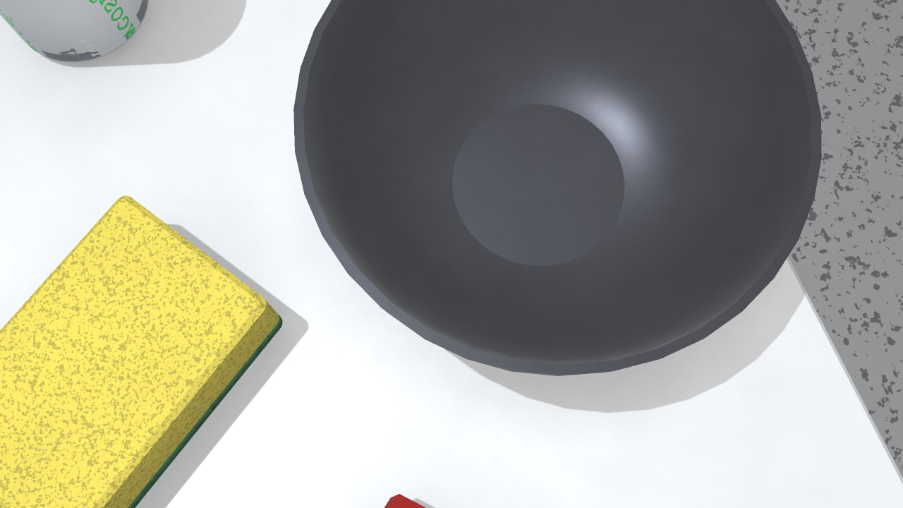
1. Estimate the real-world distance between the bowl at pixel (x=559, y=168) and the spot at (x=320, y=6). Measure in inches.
The Euclidean distance from the bowl at pixel (x=559, y=168) to the spot at (x=320, y=6) measures 4.6 inches.
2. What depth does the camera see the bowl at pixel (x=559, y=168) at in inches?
Measured from the camera, the bowl at pixel (x=559, y=168) is 13.1 inches away.
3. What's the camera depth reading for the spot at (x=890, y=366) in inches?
From the lens, the spot at (x=890, y=366) is about 41.3 inches away.
